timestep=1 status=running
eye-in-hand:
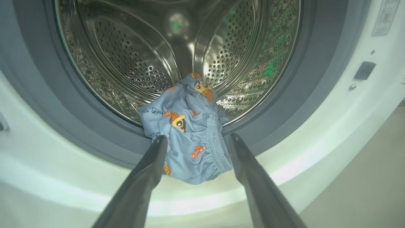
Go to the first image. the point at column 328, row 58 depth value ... 14.5 centimeters
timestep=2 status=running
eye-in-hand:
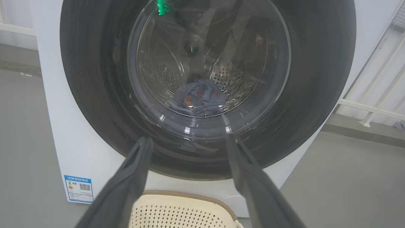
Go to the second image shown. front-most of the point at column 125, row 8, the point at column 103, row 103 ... the point at column 125, row 8
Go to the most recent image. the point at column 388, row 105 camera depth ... 115.2 centimeters
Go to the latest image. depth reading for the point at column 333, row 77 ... 30.1 centimeters
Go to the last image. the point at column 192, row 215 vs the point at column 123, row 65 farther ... the point at column 192, row 215
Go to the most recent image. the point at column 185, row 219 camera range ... 48.6 centimeters
